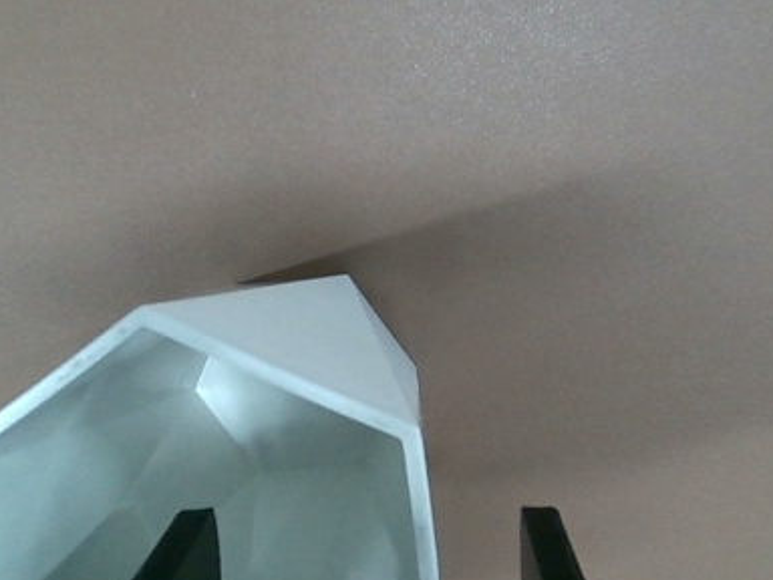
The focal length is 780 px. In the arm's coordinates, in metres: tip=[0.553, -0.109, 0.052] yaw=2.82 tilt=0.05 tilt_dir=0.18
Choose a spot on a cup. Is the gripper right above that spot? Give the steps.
Cup: at (298, 353)
Spot straight below the gripper: (376, 498)
Error right in the picture ≈ -0.011 m
Error up in the picture ≈ 0.045 m
Picture right, in the arm's axes = (cos(yaw), sin(yaw)) = (cos(2.82), sin(2.82)) = (-0.949, 0.316)
Picture up, in the arm's axes = (-sin(yaw), cos(yaw)) = (-0.316, -0.949)
Move = error right * picture right + error up * picture up = -0.011 * (-0.949, 0.316) + 0.045 * (-0.316, -0.949) = (-0.004, -0.046) m
Target = tip + move = (0.553, -0.109) + (-0.004, -0.046) = (0.549, -0.155) m
Length of the move = sqrt((-0.004)^2 + (-0.046)^2) = 0.046 m
Lined up (within 0.02 m)? 0.046 >= 0.02, so no
